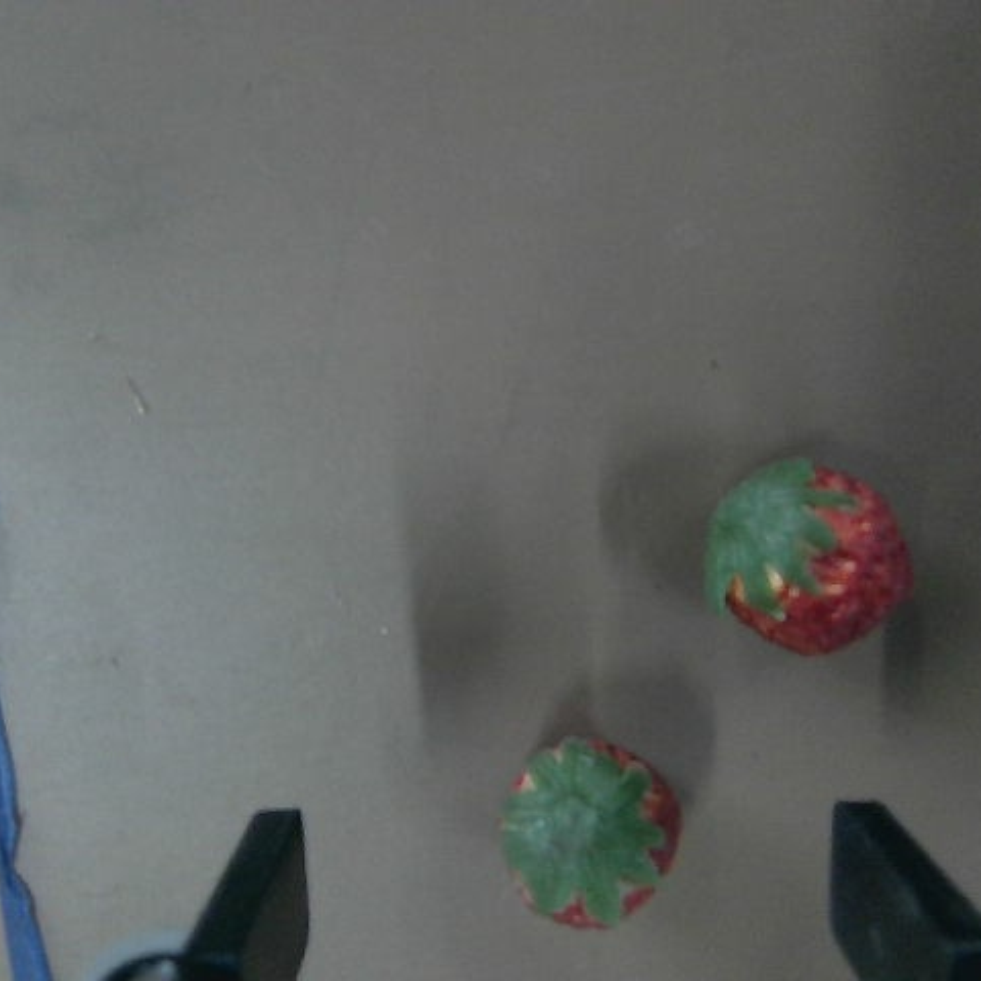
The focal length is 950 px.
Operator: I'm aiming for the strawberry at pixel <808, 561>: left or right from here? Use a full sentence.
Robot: To center on the strawberry at pixel <808, 561>, the arm must translate right.
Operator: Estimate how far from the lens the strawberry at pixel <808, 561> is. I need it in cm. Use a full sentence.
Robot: The camera sees the strawberry at pixel <808, 561> at a depth of 14.7 centimeters.
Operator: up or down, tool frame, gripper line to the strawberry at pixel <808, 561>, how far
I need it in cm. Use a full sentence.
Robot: The gripper's vertical error to the strawberry at pixel <808, 561>, expressed in its own frame, is 4.8 centimeters up.
